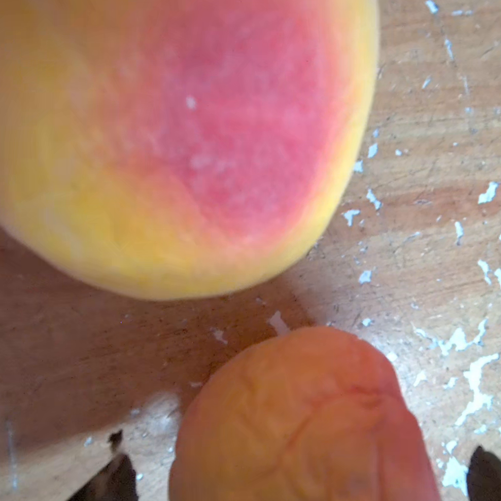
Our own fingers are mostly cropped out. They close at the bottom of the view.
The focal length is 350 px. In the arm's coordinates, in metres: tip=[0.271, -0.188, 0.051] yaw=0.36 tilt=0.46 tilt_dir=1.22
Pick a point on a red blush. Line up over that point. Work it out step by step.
Red blush: at (159, 127)
Spot straight below the gripper: (290, 472)
Offset right in the picture: about -0.029 m
Offset up in the picture: about 0.074 m
Picture right, in the arm's axes = (cos(yaw), sin(yaw)) = (cos(0.36), sin(0.36)) = (0.936, 0.352)
Picture up, in the arm's axes = (-sin(yaw), cos(yaw)) = (-0.352, 0.936)
Move = offset right * picture right + offset up * picture up = -0.029 * (0.936, 0.352) + 0.074 * (-0.352, 0.936) = (-0.053, 0.059) m
New position = tip + move = (0.271, -0.188) + (-0.053, 0.059) = (0.218, -0.129) m
Distance to move = sqrt((-0.053)^2 + 0.059^2) = 0.079 m
Lined up already (within 0.02 m)? 0.079 >= 0.02, so no
